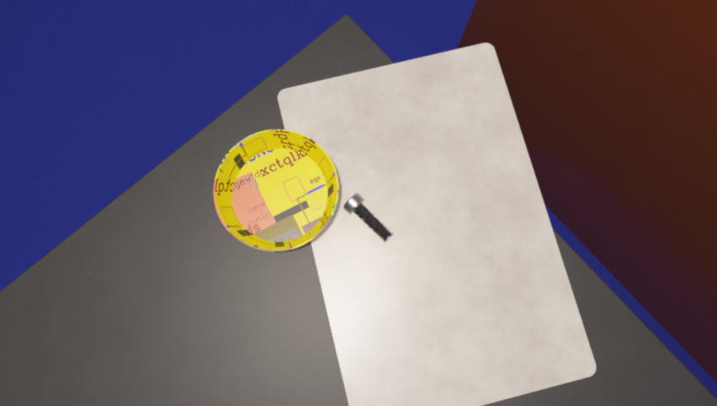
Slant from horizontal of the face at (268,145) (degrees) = 67
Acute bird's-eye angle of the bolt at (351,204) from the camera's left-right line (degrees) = 45
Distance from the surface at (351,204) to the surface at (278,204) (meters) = 0.088
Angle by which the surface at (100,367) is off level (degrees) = 0
